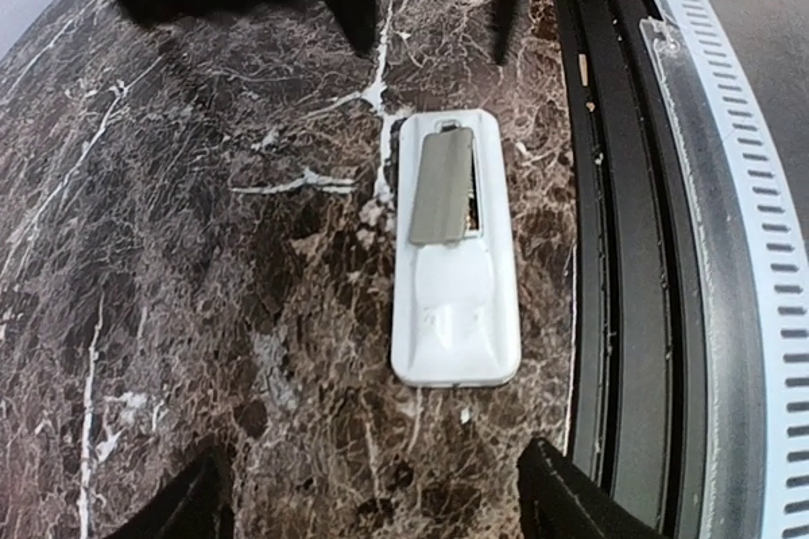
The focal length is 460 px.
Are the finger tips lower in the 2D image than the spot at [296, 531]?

no

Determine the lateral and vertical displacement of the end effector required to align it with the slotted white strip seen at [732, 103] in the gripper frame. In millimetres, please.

right: 212 millimetres, up: 68 millimetres

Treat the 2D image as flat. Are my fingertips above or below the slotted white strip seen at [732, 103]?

below

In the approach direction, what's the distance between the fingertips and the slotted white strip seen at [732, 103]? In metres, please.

about 0.16 metres

